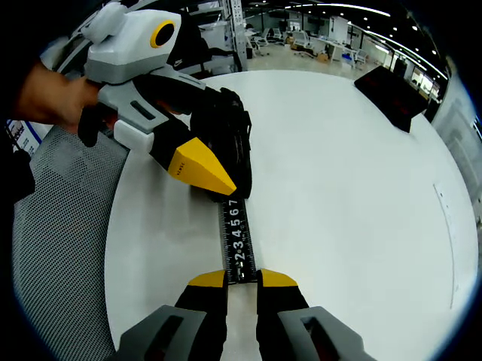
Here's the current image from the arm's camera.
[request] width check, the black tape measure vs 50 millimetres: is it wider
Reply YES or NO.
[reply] NO
